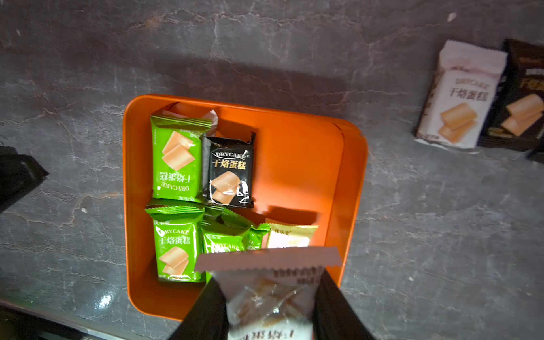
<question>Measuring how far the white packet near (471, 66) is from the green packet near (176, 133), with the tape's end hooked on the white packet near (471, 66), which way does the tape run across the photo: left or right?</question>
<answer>left</answer>
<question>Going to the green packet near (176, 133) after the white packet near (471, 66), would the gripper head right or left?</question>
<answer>left</answer>
